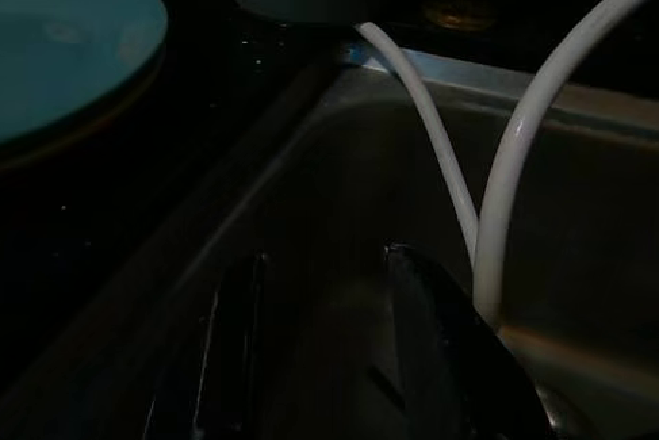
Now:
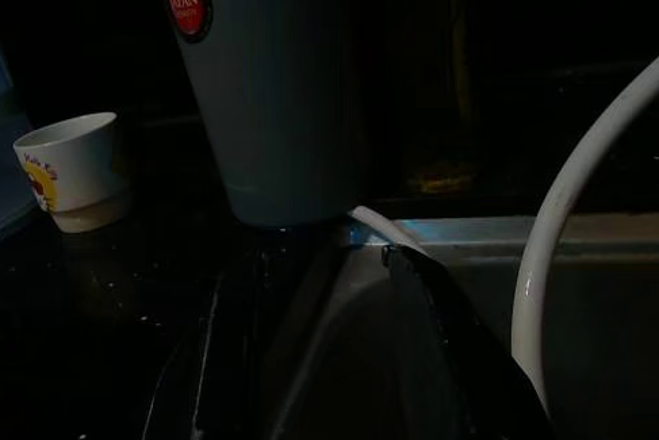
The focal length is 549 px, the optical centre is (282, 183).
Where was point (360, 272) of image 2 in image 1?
[352, 90]
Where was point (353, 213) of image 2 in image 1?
[360, 28]
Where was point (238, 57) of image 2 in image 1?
out of view
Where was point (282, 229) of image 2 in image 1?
[282, 24]
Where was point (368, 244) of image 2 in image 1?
[366, 66]
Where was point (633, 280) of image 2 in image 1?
[611, 160]
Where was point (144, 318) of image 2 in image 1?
hidden
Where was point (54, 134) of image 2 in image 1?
out of view
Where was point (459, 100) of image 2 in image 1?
out of view
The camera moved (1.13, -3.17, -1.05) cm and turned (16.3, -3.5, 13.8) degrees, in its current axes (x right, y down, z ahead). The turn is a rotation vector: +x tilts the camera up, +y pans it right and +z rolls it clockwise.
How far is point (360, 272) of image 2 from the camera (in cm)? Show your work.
Same point in image 1: (352, 90)
Lens distortion: small
Corrected for the turn = (352, 90) rotated by (-16.3, 3.5, -13.8) degrees = (380, 228)
Parallax in y = 228 − 272 = -44 px
Pixels from centre = 228 − 183 = 45 px
Depth = (focal length × move down − pixels from centre × move ahead) ÷ parallax = (549 × (-3.17) − 45 × (-1.05)) ÷ (-44) = (-1740.33 − (-47.25)) ÷ (-44) = -1693.08 ÷ (-44) = 38.5 cm
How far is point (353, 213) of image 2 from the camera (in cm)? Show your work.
Same point in image 1: (360, 28)
Lens distortion: small
Corrected for the turn = (360, 28) rotated by (-16.3, 3.5, -13.8) degrees = (371, 169)
Parallax in y = 169 − 213 = -44 px
Pixels from centre = 169 − 183 = -14 px
Depth = (focal length × move down − pixels from centre × move ahead) ÷ parallax = (549 × (-3.17) − (-14) × (-1.05)) ÷ (-44) = (-1740.33 − 14.7) ÷ (-44) = -1755.03 ÷ (-44) = 39.9 cm
